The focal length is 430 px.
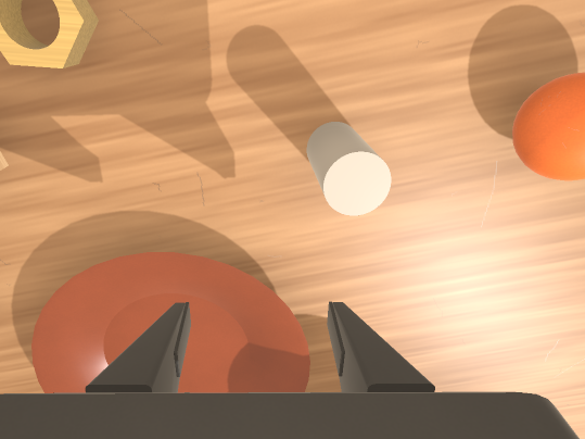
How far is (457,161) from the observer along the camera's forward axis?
0.648 ft

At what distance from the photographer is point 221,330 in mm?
220

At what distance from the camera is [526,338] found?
246 mm

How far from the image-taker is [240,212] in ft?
0.648

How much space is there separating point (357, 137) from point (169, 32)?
0.082 m

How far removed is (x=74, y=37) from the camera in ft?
0.476

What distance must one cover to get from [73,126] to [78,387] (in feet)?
0.456

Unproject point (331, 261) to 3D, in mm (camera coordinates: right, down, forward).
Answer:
(19, 21, 213)

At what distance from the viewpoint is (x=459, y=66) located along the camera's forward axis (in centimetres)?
18.0

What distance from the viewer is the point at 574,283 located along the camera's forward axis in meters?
0.233

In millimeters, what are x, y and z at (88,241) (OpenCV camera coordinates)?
(-98, 11, 196)

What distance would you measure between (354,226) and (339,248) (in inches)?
0.52

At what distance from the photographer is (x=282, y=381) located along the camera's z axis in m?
0.226

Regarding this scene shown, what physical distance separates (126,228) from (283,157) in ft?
0.266
